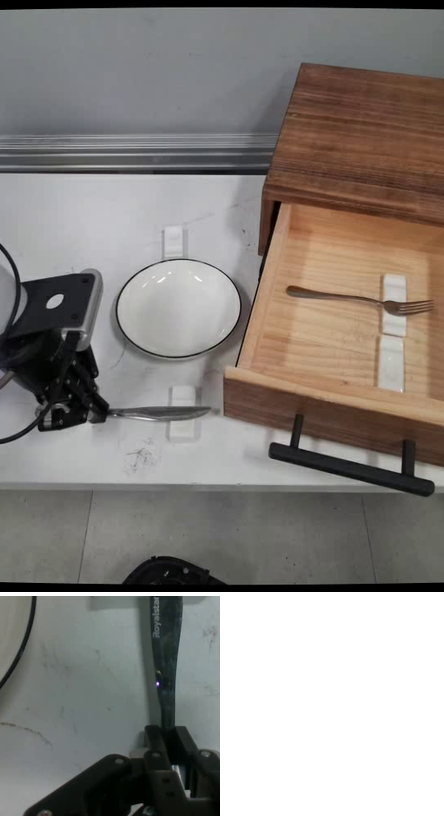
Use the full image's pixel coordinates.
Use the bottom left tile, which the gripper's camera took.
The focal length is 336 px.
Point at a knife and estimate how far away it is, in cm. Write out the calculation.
Position in the image: (165, 662)
Opposite edges: (151, 640), (179, 638)
Size in the image = sqrt((179 - 151)^2 + (640 - 638)^2) = 28 px
Physical size ≈ 1.6 cm
Distance from the camera = focal length * physical size / size in the image = 336 * 1.6 / 28 = 19.2 cm
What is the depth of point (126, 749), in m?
0.20
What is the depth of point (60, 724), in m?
0.20
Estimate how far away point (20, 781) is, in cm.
20.0
